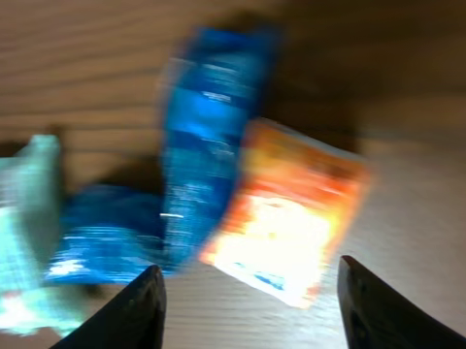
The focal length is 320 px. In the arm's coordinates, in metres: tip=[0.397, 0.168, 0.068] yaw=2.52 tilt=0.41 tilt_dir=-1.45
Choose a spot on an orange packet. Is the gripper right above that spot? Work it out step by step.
Orange packet: at (289, 214)
Where the gripper would land: (271, 241)
Gap right in the image ≈ 0.008 m
Gap up in the image ≈ 0.013 m
Image right, in the arm's axes = (cos(yaw), sin(yaw)) = (cos(2.52), sin(2.52)) = (-0.813, 0.582)
Image up, in the arm's axes = (-sin(yaw), cos(yaw)) = (-0.582, -0.813)
Move = gap right × image right + gap up × image up = 0.008 × (-0.813, 0.582) + 0.013 × (-0.582, -0.813) = (-0.014, -0.006) m
Target = tip + move = (0.397, 0.168) + (-0.014, -0.006) = (0.383, 0.162) m
Length of the move = √((-0.014)² + (-0.006)²) = 0.015 m
Lined up (within 0.02 m)? 0.015 < 0.02, so yes
